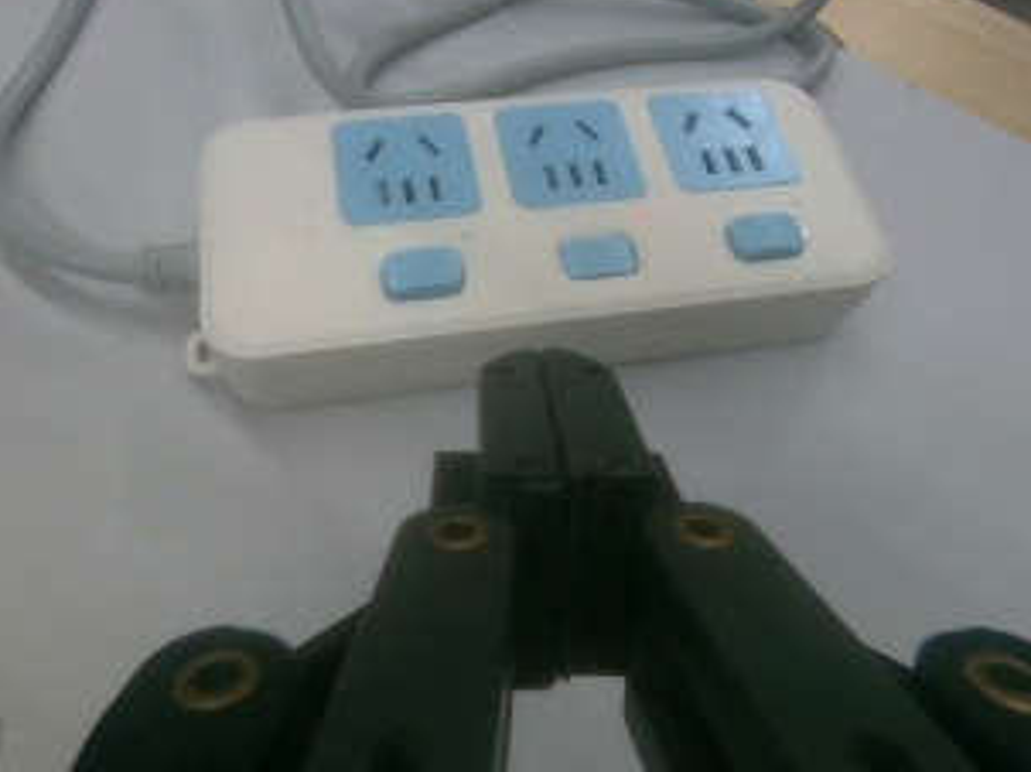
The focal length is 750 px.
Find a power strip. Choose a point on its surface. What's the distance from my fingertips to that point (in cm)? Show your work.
Where the fingertips would meet: pixel (532, 405), depth: about 11.2 cm
Power strip: pixel (626, 227), depth: about 18.0 cm
Ahead = object depth - fingertip depth = 18.0 - 11.2 = 6.8 cm
Right of the fingertips: about 2.8 cm
Down from the fingertips: about -3.9 cm
Straight-line distance = sqrt(ahead^2 + right^2 + down^2) = sqrt(6.8^2 + 2.8^2 + (-3.9)^2) = 8.3 cm
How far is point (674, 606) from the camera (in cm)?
6.4
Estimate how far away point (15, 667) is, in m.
0.155
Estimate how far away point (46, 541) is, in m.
0.167
